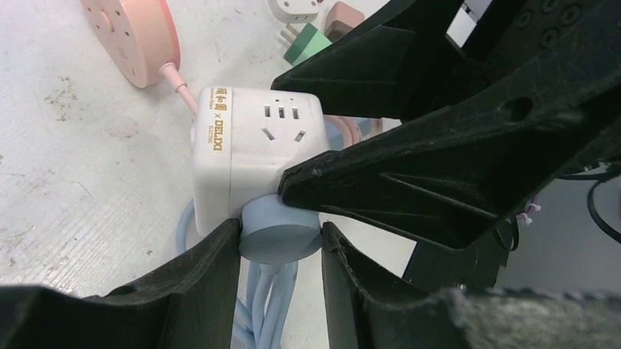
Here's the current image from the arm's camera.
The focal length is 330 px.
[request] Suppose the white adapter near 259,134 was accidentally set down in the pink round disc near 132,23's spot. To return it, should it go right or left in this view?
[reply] right
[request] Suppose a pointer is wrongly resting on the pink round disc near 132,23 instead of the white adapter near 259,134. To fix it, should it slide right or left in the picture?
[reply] right
